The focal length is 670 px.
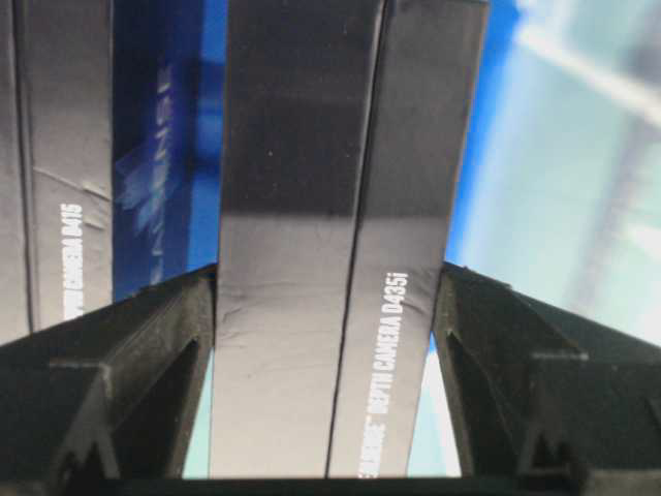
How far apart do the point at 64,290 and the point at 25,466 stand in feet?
0.371

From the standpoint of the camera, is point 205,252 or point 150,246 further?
point 205,252

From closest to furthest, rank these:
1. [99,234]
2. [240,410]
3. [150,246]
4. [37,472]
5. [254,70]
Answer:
[37,472], [254,70], [240,410], [99,234], [150,246]

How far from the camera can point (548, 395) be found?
3.36 inches

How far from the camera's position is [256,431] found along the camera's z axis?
0.157m

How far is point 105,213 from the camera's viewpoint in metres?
0.173

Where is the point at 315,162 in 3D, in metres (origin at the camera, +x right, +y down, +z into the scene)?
(-0.002, -0.019, 0.133)

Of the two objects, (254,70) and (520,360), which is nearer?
(520,360)

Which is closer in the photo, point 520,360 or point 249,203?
point 520,360

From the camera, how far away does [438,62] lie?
129mm

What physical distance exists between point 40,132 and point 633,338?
140 millimetres

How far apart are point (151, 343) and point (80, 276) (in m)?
0.082

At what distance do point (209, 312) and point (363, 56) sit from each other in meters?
0.061

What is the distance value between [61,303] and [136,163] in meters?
0.044

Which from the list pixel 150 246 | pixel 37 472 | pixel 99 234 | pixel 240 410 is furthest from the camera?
pixel 150 246

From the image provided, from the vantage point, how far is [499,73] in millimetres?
230

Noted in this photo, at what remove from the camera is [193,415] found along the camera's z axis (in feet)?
0.448

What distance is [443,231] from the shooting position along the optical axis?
0.465ft

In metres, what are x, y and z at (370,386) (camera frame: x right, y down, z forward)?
(0.010, 0.030, 0.156)

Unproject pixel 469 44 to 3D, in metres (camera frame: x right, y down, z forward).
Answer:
(0.027, -0.041, 0.128)

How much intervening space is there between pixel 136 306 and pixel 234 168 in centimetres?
3.3

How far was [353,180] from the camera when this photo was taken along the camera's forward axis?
135mm

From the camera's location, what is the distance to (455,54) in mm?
129
